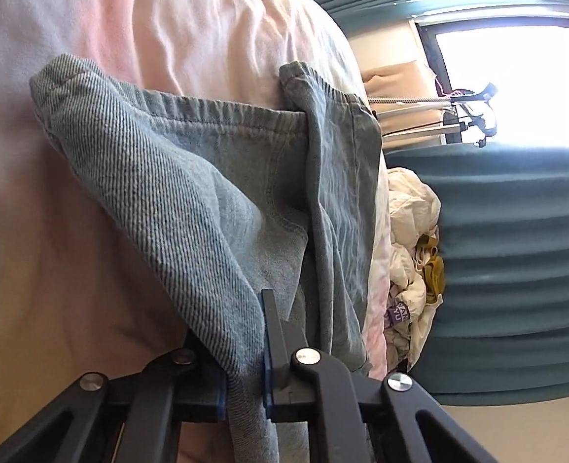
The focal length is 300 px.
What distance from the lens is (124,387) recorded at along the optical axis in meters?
0.07

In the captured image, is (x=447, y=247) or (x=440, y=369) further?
(x=440, y=369)

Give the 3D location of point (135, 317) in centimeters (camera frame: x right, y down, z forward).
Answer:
(-5.8, 3.5, 10.6)

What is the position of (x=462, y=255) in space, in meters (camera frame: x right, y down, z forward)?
(0.958, 0.133, 1.420)

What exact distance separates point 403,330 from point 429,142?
2.849 feet

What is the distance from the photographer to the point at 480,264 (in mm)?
1382

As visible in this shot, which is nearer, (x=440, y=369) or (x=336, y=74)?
(x=336, y=74)

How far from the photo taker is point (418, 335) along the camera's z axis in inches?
46.17

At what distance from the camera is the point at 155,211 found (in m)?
0.08

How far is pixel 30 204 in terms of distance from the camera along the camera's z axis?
74 millimetres

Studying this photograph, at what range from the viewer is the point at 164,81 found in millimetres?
125

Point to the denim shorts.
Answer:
[193,179]

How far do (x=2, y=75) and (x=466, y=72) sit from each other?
5.810 ft

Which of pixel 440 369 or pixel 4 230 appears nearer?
pixel 4 230

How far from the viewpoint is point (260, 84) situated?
0.648 ft

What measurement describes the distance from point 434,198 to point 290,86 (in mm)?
1331

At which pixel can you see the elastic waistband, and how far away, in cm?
(223, 107), 15.1 cm

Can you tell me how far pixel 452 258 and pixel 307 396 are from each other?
1.65 metres

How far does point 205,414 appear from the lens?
0.218 feet
